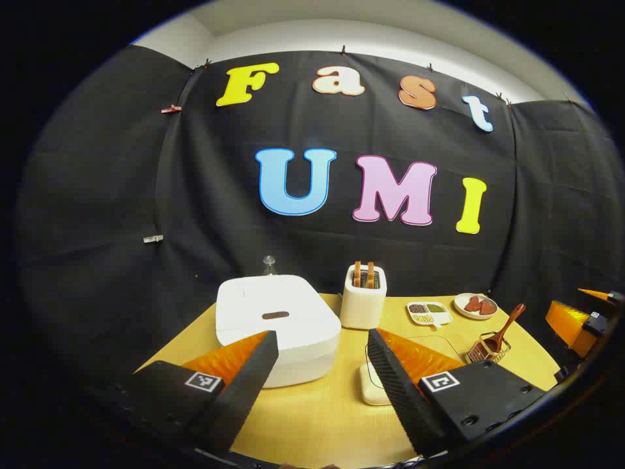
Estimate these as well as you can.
| the rice cooker at 278,326 distance from point 159,279 | 816 millimetres |
| depth at the rice cooker at 278,326 | 332 millimetres |
| Distance (point 494,225, point 322,292) | 891 millimetres |
| lens-to-point 494,225 distance | 691 millimetres |
| distance to point 211,301 minus distance to point 444,372 | 857 millimetres |
| point 159,279 camera range | 785 millimetres |
| depth reading for point 168,195 | 776 millimetres |
| depth to point 303,169 | 792 millimetres |
